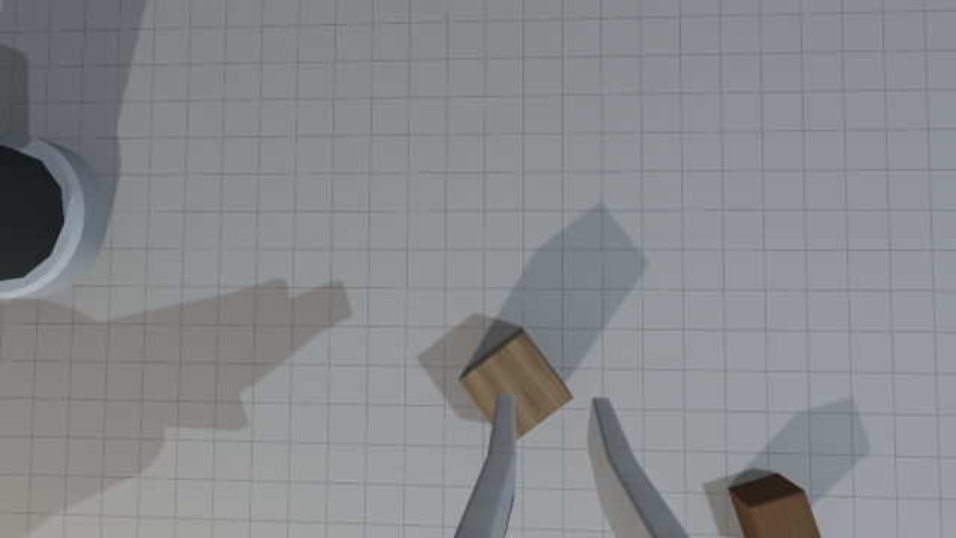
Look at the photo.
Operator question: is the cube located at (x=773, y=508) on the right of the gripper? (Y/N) Y
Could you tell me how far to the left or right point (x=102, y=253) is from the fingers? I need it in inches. left: 9.3 inches
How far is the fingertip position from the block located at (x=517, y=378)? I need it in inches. about 4.3 inches
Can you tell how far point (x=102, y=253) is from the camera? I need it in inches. about 12.0 inches
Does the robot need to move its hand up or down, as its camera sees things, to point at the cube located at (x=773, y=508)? down
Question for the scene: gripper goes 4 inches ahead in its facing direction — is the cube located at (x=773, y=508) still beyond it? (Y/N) N
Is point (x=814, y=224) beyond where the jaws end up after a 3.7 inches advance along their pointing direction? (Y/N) Y
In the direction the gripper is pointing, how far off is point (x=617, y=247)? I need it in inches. about 6.2 inches
